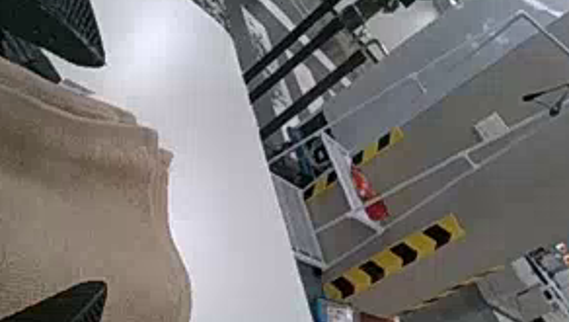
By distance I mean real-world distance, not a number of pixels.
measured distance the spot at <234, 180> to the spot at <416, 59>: 2.31 m.
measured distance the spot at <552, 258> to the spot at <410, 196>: 10.66 m.
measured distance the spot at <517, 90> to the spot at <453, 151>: 0.41 m.
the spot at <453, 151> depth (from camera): 2.19 m.
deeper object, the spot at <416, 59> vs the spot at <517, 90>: The spot at <416, 59>.
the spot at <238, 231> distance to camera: 0.49 m.
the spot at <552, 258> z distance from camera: 10.67 m.
